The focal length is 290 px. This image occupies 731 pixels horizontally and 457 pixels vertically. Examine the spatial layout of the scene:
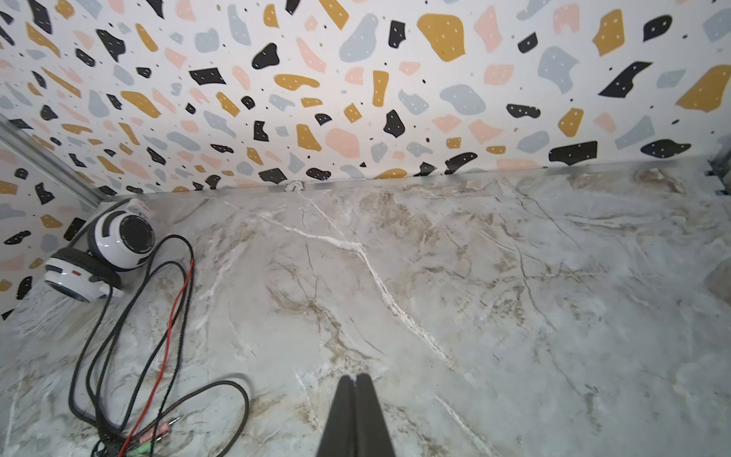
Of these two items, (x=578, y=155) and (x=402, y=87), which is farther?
(x=578, y=155)

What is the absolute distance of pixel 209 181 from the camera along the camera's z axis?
62.5 cm

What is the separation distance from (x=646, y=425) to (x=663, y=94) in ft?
1.08

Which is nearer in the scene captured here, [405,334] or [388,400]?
[388,400]

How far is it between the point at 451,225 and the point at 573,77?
0.21m

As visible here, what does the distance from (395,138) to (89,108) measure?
0.56 metres

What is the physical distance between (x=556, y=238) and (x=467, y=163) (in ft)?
0.54

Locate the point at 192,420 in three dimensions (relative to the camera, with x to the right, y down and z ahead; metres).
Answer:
(-0.206, 0.214, 0.346)

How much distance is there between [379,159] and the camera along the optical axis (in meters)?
0.49

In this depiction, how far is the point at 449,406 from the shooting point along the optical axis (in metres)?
0.29

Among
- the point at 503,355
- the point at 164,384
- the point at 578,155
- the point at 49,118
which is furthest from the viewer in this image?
the point at 49,118

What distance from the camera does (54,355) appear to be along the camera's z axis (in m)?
0.46

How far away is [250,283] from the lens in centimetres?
44.0

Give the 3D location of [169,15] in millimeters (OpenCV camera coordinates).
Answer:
(-257, -262, 369)

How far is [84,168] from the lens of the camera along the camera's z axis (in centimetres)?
66.3

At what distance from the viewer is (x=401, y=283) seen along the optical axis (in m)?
0.38

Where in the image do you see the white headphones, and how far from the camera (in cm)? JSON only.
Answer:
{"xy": [101, 253], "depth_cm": 45.6}

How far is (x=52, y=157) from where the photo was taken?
64.4cm
